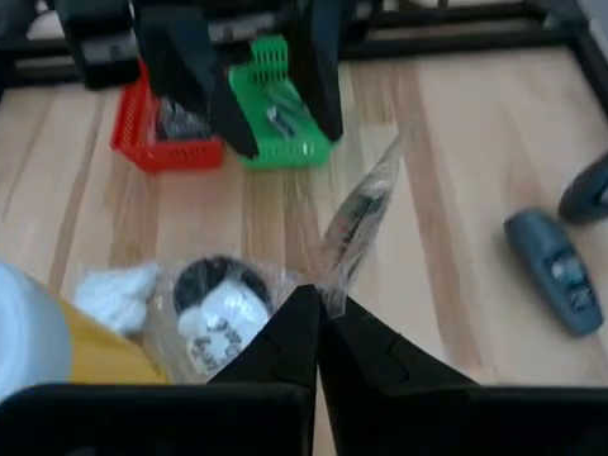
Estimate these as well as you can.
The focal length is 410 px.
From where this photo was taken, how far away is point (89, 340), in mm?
Approximately 201mm.
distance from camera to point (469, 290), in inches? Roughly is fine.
15in, roughly.
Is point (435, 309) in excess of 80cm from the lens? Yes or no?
No.
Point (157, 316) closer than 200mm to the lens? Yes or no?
No.
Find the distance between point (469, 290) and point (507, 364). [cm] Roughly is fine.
Close to 7cm.
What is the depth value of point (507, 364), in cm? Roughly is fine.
It's 35cm away.
